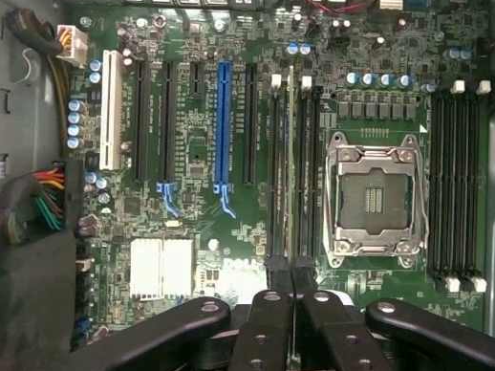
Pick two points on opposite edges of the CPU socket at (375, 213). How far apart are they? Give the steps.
Real span ~ 8.2 cm
Edge pixels: (375, 146), (375, 255)
Apparent span = 255 - 146 = 109 px
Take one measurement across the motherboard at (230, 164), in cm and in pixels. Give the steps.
Real span ~ 30.5 cm
Edge pixels: (85, 166), (486, 163)
Apparent span = sqrt((486 - 85)**2 + (166 - 163)**2) = 401 px
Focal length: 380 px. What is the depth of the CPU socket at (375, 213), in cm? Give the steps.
Distance from the camera = focal length * real span / apparent span = 380 * 8.2 / 109 = 28.6 cm
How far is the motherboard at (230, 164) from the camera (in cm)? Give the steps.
Distance from the camera = focal length * real span / apparent span = 380 * 30.5 / 401 = 28.9 cm
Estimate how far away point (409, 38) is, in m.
0.29
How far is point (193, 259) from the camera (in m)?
0.28
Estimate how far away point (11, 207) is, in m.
0.21
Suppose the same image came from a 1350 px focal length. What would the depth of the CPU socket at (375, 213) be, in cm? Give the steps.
Distance from the camera = focal length * real span / apparent span = 1350 * 8.2 / 109 = 101.6 cm
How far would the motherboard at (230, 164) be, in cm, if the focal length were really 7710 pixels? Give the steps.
Distance from the camera = focal length * real span / apparent span = 7710 * 30.5 / 401 = 586.4 cm
